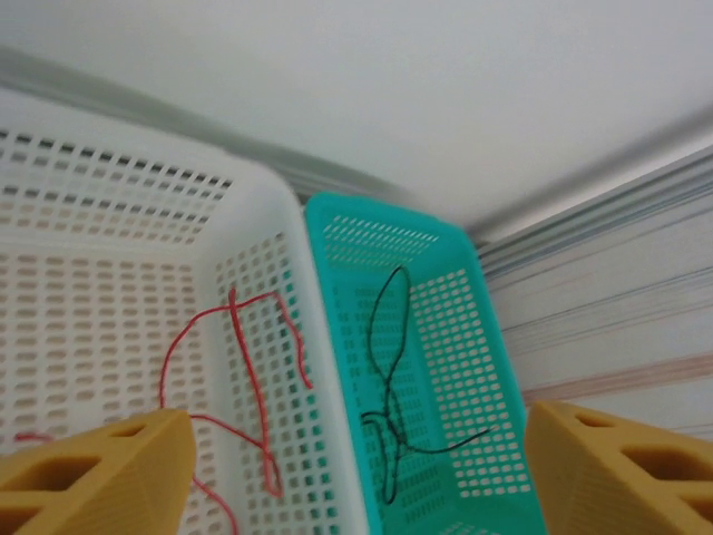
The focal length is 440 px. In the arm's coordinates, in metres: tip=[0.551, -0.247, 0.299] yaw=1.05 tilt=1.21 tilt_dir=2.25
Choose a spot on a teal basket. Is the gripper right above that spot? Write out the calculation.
Teal basket: pixel (453, 383)
Spot straight below the gripper: (44, 506)
Error right in the picture: about 0.367 m
Error up in the picture: about 0.150 m
Picture right, in the arm's axes = (cos(yaw), sin(yaw)) = (cos(1.05), sin(1.05)) = (0.498, 0.867)
Picture up, in the arm's axes = (-sin(yaw), cos(yaw)) = (-0.867, 0.498)
Move = error right * picture right + error up * picture up = 0.367 * (0.498, 0.867) + 0.150 * (-0.867, 0.498) = (0.053, 0.393) m
New position = tip + move = (0.551, -0.247) + (0.053, 0.393) = (0.604, 0.146) m
Distance to move = sqrt(0.053^2 + 0.393^2) = 0.397 m
Lined up (within 0.02 m)? 0.397 >= 0.02, so no
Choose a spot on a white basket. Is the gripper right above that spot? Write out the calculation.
White basket: pixel (132, 225)
Spot straight below the gripper: (44, 506)
Error right in the picture: about -0.015 m (measured parallel to the ground, though from here the point appears right of the landing spot)
Error up in the picture: about 0.183 m
Picture right, in the arm's axes = (cos(yaw), sin(yaw)) = (cos(1.05), sin(1.05)) = (0.498, 0.867)
Picture up, in the arm's axes = (-sin(yaw), cos(yaw)) = (-0.867, 0.498)
Move = error right * picture right + error up * picture up = -0.015 * (0.498, 0.867) + 0.183 * (-0.867, 0.498) = (-0.166, 0.078) m
New position = tip + move = (0.551, -0.247) + (-0.166, 0.078) = (0.385, -0.169) m
Distance to move = sqrt((-0.166)^2 + 0.078^2) = 0.183 m
Lined up (within 0.02 m)? 0.183 >= 0.02, so no
